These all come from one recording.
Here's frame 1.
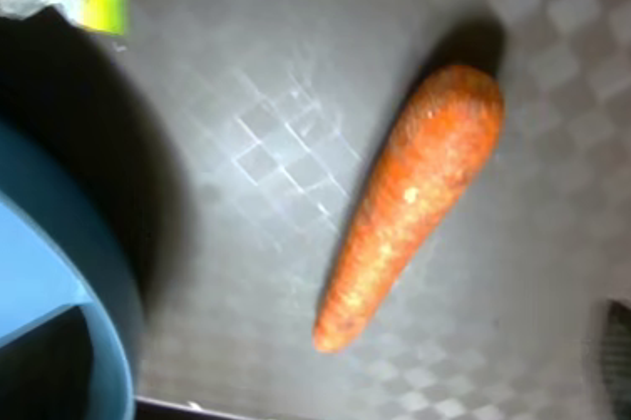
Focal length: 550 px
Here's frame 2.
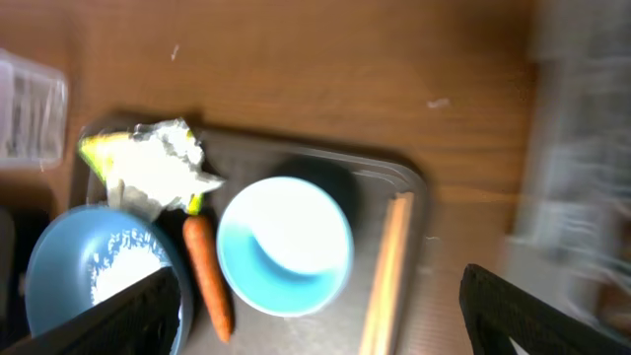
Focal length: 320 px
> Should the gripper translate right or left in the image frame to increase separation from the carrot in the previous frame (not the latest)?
Left.
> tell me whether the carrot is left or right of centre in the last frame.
Left.
